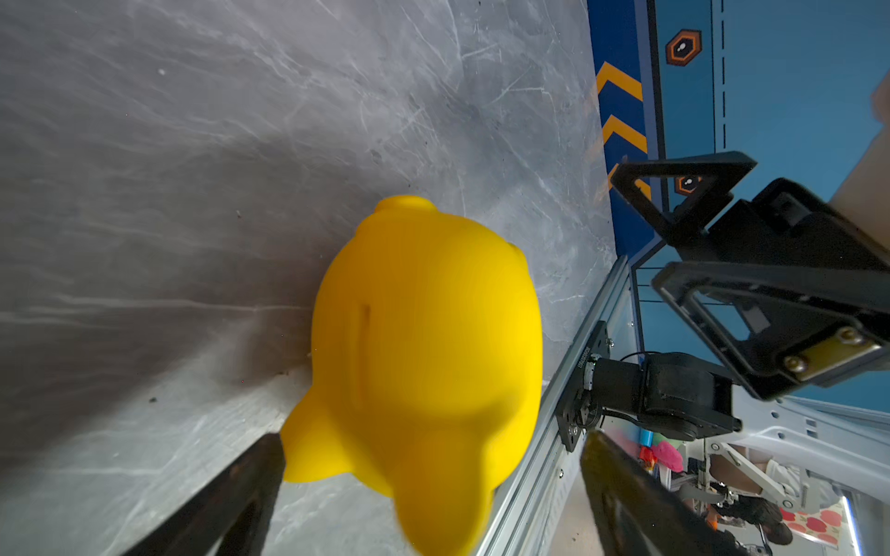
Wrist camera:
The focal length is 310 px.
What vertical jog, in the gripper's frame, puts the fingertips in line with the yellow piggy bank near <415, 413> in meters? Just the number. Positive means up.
+0.010
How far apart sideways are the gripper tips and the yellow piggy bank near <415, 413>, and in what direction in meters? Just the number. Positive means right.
-0.006
